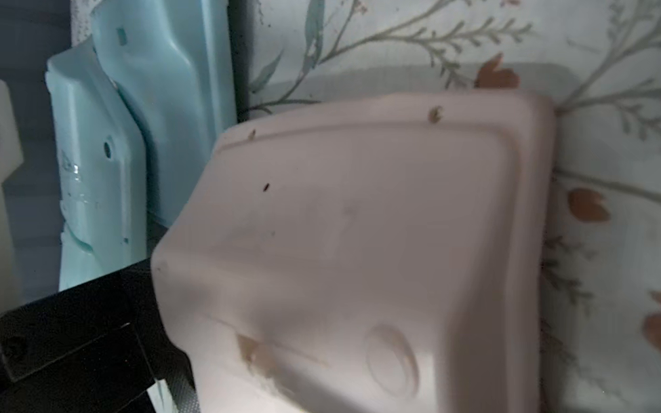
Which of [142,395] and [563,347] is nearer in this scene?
[563,347]

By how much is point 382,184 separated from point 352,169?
11mm

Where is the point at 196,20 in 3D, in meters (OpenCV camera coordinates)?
(-0.047, -0.062, 0.168)

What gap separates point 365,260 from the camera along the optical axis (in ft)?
0.289

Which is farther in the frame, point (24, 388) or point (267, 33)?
point (267, 33)

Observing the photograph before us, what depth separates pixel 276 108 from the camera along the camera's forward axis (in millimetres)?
175

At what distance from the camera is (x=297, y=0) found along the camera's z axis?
161 millimetres

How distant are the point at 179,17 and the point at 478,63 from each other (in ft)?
0.370

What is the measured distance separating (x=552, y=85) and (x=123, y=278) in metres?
0.161

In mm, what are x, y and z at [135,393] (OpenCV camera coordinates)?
(-72, 65, 176)

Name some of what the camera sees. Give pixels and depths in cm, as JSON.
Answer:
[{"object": "calculator", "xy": [367, 270], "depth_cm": 8.6}]

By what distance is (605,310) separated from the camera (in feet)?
0.272

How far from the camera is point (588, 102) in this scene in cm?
8.3

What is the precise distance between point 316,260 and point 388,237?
18 millimetres

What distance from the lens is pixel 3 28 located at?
471 millimetres

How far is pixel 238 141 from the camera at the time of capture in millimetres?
143

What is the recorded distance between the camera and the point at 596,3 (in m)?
0.081

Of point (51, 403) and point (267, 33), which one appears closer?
point (51, 403)
